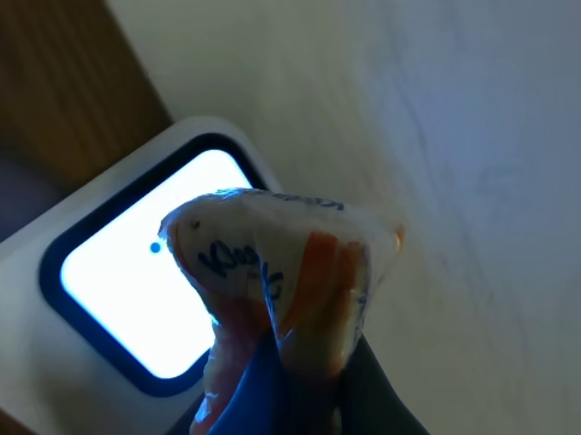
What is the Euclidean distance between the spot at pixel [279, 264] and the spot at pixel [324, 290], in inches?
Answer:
0.4 in.
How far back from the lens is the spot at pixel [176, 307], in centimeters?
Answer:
14.6 cm.
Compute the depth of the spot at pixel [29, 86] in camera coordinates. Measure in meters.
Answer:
0.186 m.
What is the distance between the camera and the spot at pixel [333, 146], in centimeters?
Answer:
20.7 cm.
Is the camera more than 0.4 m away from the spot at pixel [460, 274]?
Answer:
No.
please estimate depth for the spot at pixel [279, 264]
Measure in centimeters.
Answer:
7.3 cm.
